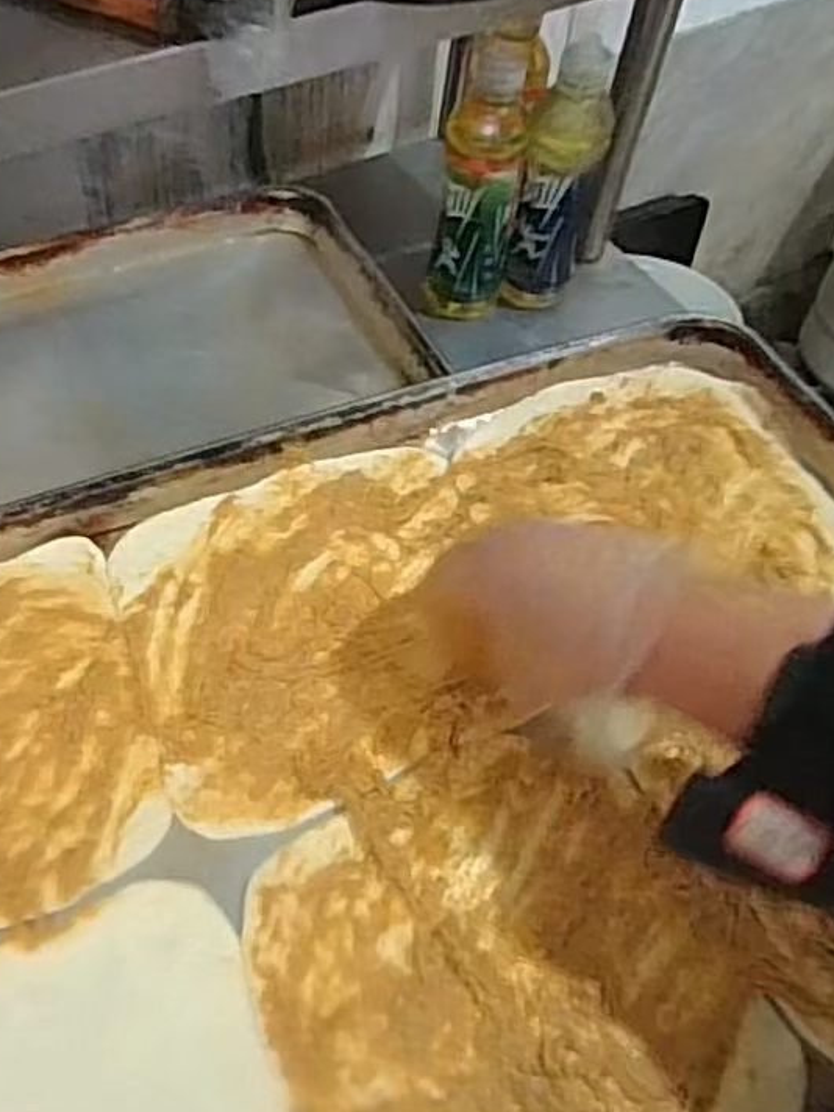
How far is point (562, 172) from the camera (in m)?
0.84
